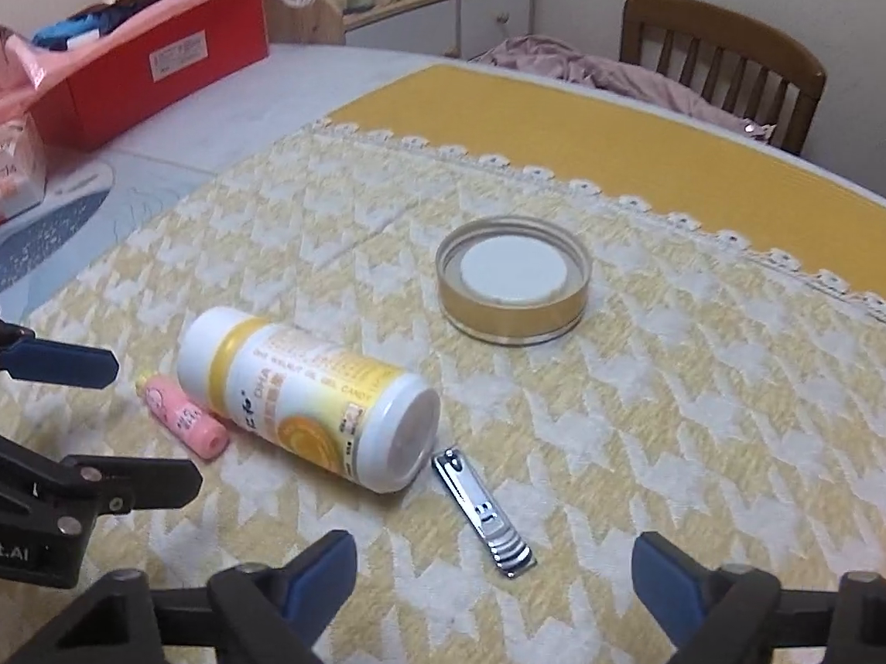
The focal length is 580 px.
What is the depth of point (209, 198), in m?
0.363
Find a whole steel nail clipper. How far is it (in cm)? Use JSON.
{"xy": [484, 512], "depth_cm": 21.1}
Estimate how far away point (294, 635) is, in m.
0.070
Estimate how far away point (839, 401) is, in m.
0.255
